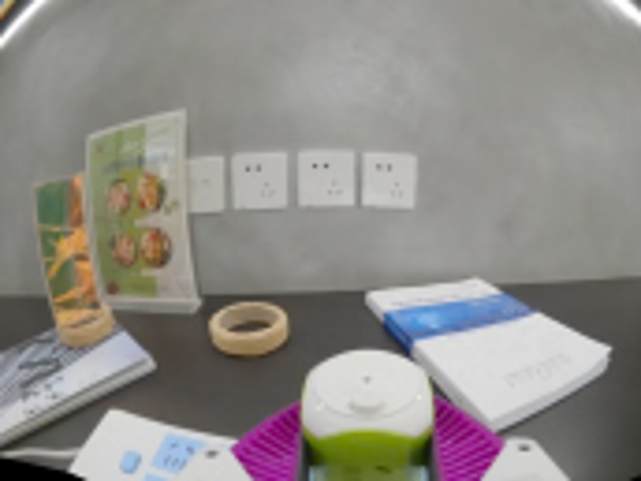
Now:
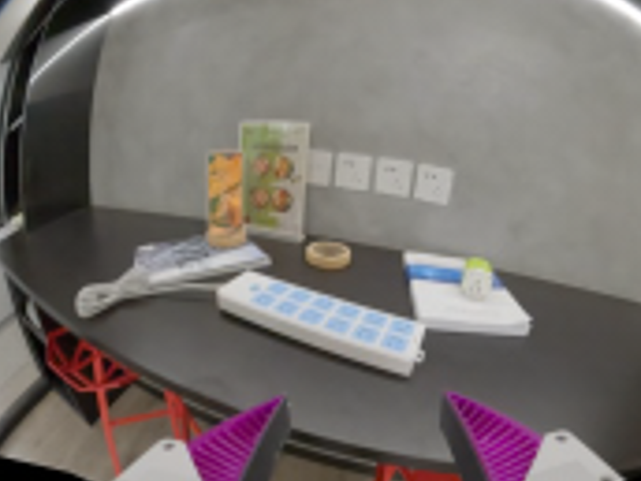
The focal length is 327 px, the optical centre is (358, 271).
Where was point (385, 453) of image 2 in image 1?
out of view
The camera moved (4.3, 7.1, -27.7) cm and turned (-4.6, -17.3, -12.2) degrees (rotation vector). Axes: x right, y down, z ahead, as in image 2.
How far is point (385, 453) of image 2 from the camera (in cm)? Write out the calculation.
In image 1: out of view, so can't triangulate
Estimated depth ≈ 31.1 cm
